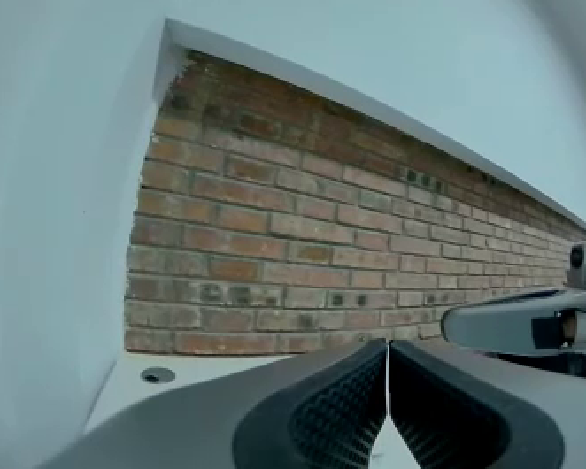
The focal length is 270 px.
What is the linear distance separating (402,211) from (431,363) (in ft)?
2.655

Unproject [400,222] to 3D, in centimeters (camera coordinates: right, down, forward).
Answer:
(34.3, -3.8, 81.2)

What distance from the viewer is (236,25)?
49.0 cm

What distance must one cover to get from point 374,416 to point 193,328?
0.618 metres

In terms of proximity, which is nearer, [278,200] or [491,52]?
[278,200]

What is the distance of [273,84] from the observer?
0.674 metres

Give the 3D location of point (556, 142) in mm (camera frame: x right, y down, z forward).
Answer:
(1470, -537, 978)

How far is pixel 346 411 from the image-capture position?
2.97 inches

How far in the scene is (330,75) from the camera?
0.559m

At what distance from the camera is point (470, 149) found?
0.727m

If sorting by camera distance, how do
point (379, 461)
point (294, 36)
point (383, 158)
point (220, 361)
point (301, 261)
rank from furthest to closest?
point (383, 158) → point (301, 261) → point (220, 361) → point (294, 36) → point (379, 461)

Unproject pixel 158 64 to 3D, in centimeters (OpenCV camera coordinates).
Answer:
(-31.1, -34.7, 52.4)

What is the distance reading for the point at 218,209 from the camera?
2.123ft

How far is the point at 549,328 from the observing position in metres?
0.104

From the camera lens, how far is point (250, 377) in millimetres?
75

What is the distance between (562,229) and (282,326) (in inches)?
80.77

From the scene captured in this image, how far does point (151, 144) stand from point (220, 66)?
0.253 meters

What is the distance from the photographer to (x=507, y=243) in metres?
1.024

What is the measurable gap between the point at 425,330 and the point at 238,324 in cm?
63.5

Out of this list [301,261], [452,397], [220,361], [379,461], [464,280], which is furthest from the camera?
[464,280]

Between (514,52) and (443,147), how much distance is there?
0.816 m

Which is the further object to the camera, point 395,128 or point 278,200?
point 395,128
